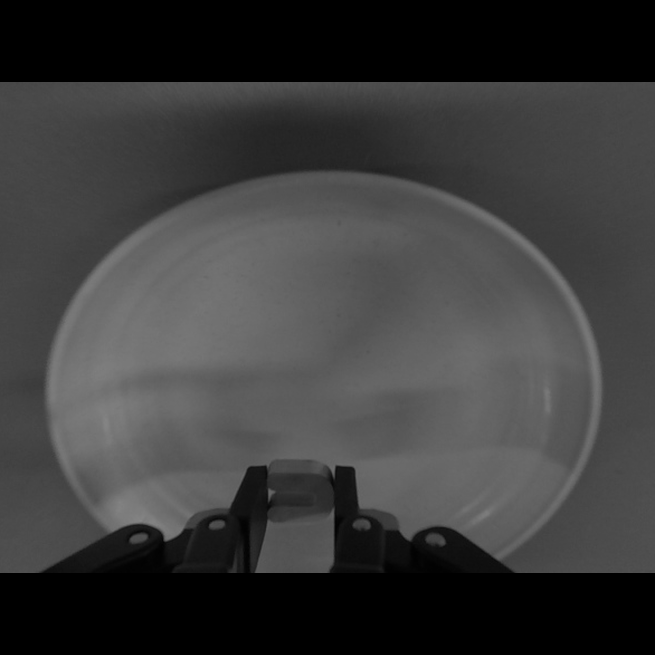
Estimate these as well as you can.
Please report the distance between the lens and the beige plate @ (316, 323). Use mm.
161

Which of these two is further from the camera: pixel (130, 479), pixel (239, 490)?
pixel (130, 479)

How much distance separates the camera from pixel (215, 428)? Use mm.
181

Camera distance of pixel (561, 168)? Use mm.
141

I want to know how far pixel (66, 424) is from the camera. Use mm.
154

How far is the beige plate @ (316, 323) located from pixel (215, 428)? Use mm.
65

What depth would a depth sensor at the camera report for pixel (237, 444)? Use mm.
185

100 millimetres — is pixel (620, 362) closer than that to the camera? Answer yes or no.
No

